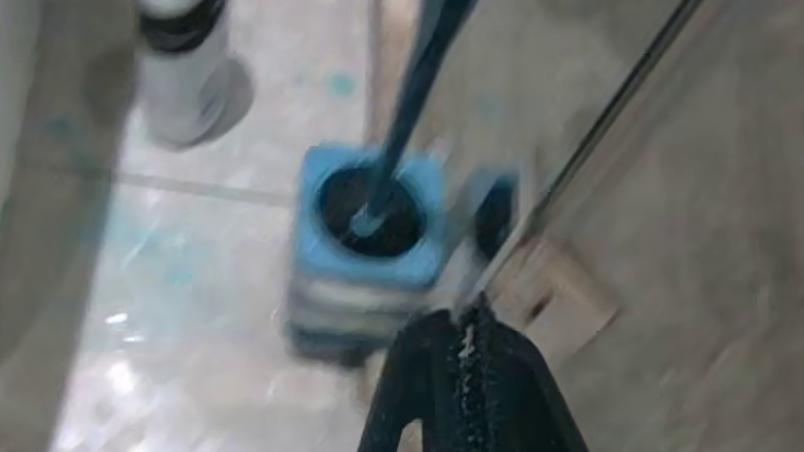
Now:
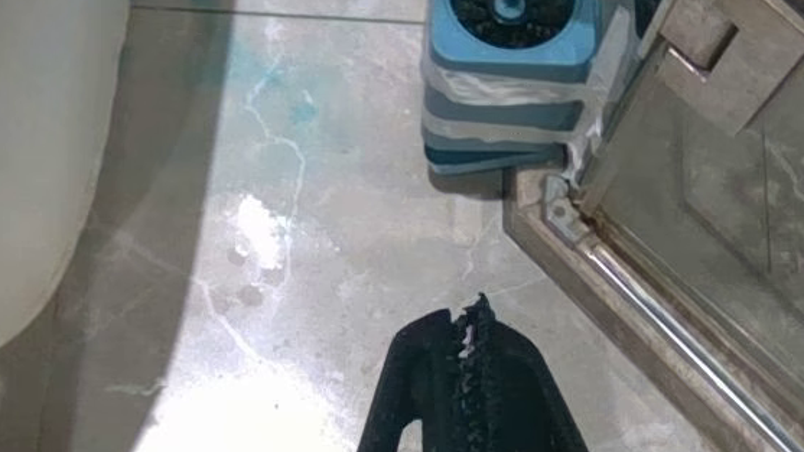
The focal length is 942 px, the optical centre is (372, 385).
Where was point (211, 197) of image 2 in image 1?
[81, 353]
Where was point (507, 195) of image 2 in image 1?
[359, 369]
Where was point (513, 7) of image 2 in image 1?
[369, 227]
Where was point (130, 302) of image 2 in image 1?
out of view
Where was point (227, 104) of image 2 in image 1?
[103, 263]
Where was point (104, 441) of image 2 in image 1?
out of view
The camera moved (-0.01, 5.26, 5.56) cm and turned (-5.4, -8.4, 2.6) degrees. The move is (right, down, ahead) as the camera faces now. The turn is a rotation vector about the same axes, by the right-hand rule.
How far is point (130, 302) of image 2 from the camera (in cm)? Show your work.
In image 1: out of view, so can't triangulate
Depth ≈ 70.5 cm
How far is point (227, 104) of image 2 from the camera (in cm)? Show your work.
In image 1: (103, 263)
Lens distortion: small
Without the rotation = (103, 263) rotated by (5.4, 8.4, -2.6) degrees = (237, 186)
Shift in y = 186 - 104 = 82 px
Pixels from centre = 186 - 385 = -199 px
Depth = (focal length * move down - pixels from centre * move ahead) / shift = (942 * 5.26 - (-199) * 5.56) / 82 = (4954.92 - (-1106.44)) / 82 = 6061.36 / 82 = 73.9 cm
